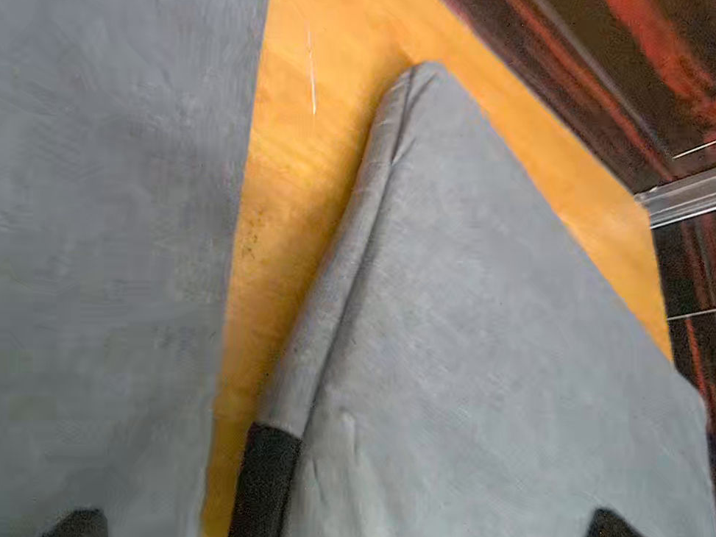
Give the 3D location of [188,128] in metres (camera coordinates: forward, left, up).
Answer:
(0.151, 0.054, 0.042)

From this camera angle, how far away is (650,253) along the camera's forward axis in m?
0.585

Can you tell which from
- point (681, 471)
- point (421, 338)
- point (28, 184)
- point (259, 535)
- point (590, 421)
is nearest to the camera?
point (28, 184)

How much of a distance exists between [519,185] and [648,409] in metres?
0.160

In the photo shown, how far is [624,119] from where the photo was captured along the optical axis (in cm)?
52.4

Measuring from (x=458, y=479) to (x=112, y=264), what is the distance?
0.475 ft

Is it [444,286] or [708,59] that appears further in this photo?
[708,59]

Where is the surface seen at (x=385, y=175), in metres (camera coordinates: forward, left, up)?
(0.214, -0.011, 0.038)

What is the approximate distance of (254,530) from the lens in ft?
0.482

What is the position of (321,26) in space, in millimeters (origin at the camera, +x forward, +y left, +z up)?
(266, 20, 125)

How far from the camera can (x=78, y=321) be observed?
11.7cm

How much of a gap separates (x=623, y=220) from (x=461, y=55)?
271 mm

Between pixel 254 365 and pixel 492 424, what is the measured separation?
10.3 cm

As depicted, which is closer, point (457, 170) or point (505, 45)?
point (457, 170)

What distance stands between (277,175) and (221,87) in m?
0.057

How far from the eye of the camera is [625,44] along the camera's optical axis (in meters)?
0.439

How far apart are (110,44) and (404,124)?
13.4 centimetres

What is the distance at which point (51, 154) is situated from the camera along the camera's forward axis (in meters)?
0.119

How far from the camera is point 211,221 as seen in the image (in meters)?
0.152

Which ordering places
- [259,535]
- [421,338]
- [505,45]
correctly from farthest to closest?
[505,45] > [421,338] > [259,535]

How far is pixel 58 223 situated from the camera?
0.385ft

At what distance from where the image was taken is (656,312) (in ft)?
1.797

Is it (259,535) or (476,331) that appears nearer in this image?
(259,535)
